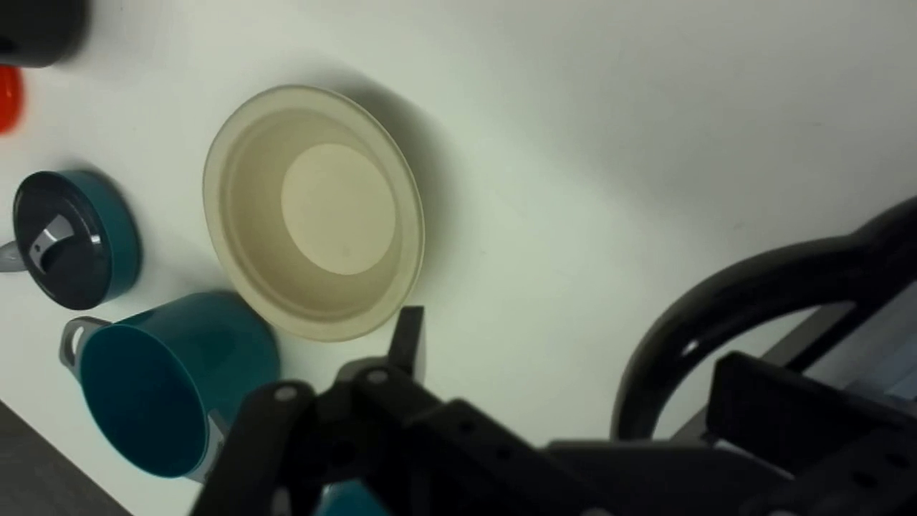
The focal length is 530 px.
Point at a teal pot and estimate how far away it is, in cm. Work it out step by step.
Location: (208, 358)
Edges: (159, 306), (197, 482)
Apparent size = sqrt((197 - 159)^2 + (482 - 306)^2) = 180 px
True size ≈ 12.2 cm
Distance from the camera = focal length * true size / apparent size = 530 * 12.2 / 180 = 35.9 cm
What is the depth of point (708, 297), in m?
0.15
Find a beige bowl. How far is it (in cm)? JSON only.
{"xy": [337, 208], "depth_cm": 35.4}
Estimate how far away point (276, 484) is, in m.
0.09
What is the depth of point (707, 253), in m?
0.28
